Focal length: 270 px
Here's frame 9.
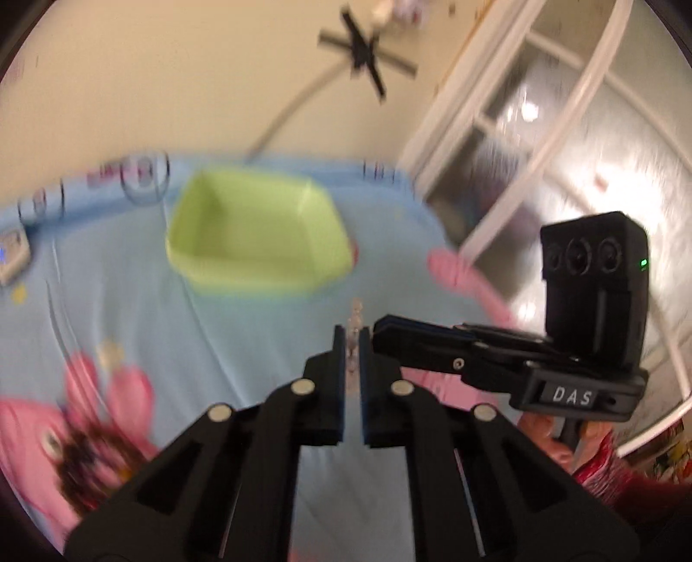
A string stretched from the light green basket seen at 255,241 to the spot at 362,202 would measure 23.2 cm.
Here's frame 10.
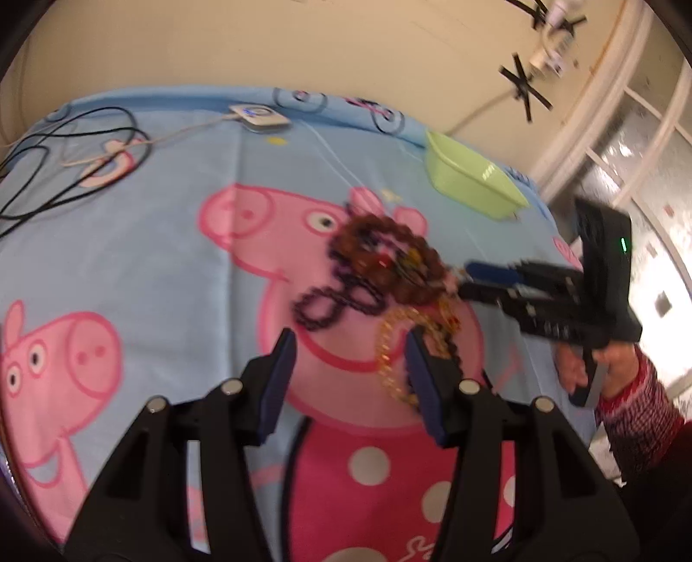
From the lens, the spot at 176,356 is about 11.7 cm away.
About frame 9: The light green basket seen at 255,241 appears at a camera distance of 30.2 cm.
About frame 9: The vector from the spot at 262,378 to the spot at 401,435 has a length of 16.6 cm.
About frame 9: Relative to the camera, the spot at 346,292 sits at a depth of 30.8 cm.
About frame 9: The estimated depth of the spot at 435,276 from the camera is 40.2 cm.
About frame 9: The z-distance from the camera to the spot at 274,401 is 7.0 cm.
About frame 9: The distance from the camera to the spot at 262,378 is 20.1 cm.
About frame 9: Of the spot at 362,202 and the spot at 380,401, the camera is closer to the spot at 380,401.
